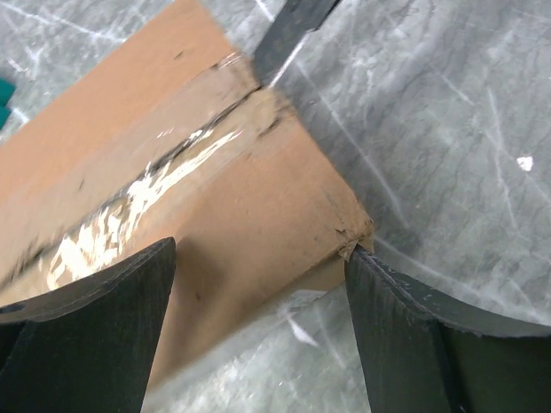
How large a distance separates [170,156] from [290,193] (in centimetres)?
6.0

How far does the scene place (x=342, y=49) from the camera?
0.878 ft

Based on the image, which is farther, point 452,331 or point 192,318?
point 192,318

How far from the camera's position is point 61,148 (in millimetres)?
182

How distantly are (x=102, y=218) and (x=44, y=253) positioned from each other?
0.116 ft

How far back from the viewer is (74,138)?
7.11 inches

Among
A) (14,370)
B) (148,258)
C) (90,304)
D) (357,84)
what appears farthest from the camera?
(357,84)

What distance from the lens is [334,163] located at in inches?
9.81

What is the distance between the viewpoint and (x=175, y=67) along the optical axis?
17.1 cm

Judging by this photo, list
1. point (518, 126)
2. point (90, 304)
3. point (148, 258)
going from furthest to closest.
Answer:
point (518, 126) → point (148, 258) → point (90, 304)

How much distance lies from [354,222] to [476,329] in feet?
0.246

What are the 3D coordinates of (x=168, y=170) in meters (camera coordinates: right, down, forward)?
(-0.049, -0.016, 0.159)

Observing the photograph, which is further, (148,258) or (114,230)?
(114,230)

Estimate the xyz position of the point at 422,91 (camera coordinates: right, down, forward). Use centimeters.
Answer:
(10.3, -8.1, 24.3)

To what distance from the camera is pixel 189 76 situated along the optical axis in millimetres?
167

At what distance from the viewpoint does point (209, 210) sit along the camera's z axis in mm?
149

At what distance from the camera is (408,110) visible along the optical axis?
243 millimetres

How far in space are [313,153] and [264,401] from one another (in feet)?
0.569

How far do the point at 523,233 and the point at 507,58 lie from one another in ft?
0.388

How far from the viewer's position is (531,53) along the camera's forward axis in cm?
22.9

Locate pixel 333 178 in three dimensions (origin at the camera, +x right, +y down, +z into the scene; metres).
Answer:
(0.023, -0.011, 0.139)

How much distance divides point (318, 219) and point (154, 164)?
81 mm

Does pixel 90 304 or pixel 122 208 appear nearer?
pixel 90 304
